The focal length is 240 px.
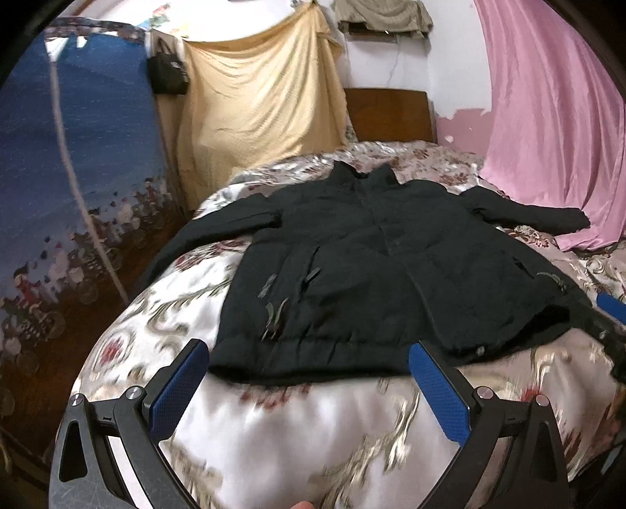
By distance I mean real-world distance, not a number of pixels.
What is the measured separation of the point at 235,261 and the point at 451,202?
521 millimetres

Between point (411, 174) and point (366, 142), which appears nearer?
point (411, 174)

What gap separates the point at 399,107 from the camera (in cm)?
147.5

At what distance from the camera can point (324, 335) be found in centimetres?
20.3

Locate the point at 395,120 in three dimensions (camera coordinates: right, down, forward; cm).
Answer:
(67.2, -120.6, 152.8)

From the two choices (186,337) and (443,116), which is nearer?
(186,337)

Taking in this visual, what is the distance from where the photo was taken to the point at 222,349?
182 mm

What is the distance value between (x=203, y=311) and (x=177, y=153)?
142.1 centimetres

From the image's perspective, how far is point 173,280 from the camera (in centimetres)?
32.5

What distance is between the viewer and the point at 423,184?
60.6cm

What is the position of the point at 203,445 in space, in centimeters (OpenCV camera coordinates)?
(-6.9, 11.2, 11.5)

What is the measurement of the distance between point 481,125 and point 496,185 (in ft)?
2.44

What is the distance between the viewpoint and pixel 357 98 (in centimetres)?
146.4

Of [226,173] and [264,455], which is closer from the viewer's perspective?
[264,455]

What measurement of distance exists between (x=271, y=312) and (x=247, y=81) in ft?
5.67

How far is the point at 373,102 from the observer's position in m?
1.47

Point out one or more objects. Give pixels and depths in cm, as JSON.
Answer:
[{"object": "black jacket", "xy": [376, 274], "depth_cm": 27.6}, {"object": "wooden headboard", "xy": [391, 114], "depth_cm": 150.8}, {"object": "yellow cloth", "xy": [254, 98], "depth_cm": 123.6}, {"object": "floral satin bedspread", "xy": [294, 439], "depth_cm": 11.8}]

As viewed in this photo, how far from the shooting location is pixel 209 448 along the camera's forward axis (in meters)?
0.12
